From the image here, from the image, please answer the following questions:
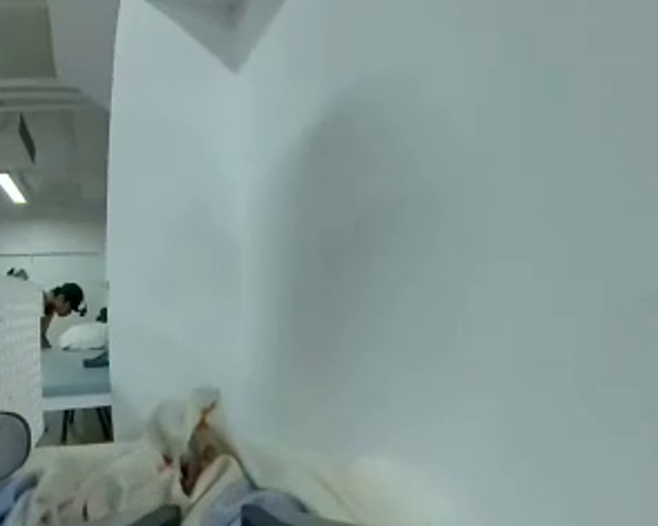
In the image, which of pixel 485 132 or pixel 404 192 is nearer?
pixel 485 132

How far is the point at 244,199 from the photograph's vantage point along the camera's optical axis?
478 millimetres

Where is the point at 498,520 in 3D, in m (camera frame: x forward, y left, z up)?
(0.154, -0.104, -0.130)

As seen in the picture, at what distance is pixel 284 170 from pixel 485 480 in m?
0.338

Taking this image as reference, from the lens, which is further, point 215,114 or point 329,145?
point 215,114

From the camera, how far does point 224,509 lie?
0.137 metres

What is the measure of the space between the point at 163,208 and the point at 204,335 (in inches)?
7.33

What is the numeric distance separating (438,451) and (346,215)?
19.1 cm

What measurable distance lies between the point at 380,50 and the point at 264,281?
27.0 centimetres

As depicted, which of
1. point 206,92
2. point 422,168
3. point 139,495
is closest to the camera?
point 139,495

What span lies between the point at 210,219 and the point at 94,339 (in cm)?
139.4

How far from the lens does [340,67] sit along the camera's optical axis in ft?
1.014

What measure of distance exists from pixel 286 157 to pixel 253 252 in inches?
5.25

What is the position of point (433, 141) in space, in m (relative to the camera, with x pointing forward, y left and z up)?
(0.229, -0.069, 0.078)

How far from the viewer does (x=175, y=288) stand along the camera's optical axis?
41.7cm

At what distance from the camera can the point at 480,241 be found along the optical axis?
199mm

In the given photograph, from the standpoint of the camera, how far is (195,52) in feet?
1.610

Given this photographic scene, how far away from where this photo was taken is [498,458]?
0.167 metres

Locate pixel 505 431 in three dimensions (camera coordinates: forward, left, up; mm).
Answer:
(168, -99, -82)

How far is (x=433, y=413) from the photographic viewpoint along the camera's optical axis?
8.14 inches

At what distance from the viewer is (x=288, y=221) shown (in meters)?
0.374

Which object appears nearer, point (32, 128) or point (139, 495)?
point (139, 495)

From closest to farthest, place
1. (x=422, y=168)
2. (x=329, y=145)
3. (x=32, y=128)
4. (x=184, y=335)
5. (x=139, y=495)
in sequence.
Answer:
(x=139, y=495), (x=422, y=168), (x=329, y=145), (x=184, y=335), (x=32, y=128)
